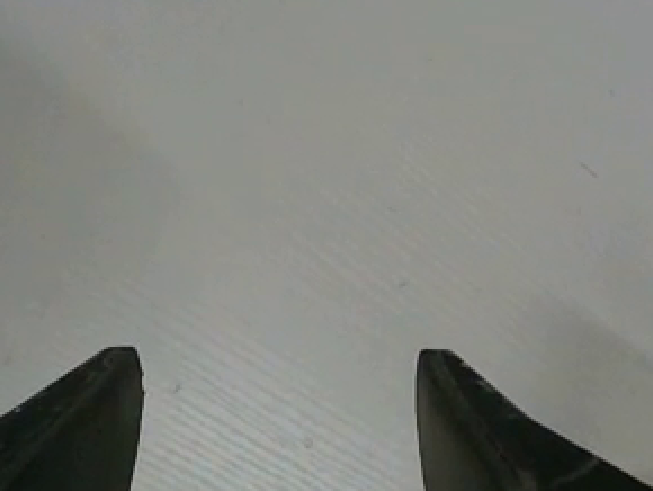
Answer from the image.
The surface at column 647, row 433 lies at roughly fourteen inches from the camera.
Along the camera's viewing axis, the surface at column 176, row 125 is eleven inches out.
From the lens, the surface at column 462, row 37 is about fourteen inches away.
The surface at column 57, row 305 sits ten inches from the camera.
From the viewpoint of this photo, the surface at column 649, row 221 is fifteen inches away.
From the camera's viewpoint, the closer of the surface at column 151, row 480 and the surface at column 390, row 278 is the surface at column 151, row 480.
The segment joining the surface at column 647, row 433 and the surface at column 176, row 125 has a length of nine inches.
